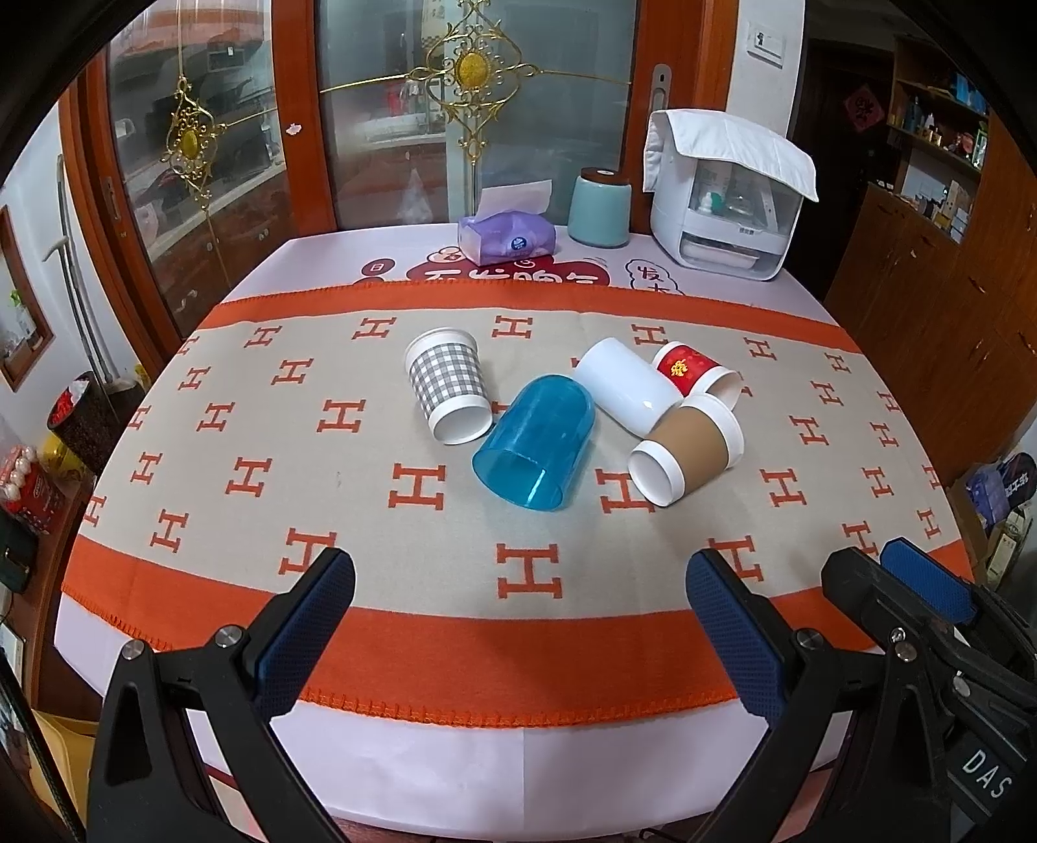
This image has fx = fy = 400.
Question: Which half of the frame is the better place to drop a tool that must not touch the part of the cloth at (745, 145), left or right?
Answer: left

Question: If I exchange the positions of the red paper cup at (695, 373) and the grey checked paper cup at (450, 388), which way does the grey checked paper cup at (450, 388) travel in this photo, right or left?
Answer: right

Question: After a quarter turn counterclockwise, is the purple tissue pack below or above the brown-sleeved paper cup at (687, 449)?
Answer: below

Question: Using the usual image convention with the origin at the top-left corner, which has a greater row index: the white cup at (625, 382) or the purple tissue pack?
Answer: the white cup

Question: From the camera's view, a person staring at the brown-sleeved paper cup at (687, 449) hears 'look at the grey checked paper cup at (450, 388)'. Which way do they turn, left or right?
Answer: left

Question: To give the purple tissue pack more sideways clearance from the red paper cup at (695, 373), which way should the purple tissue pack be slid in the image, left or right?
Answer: left

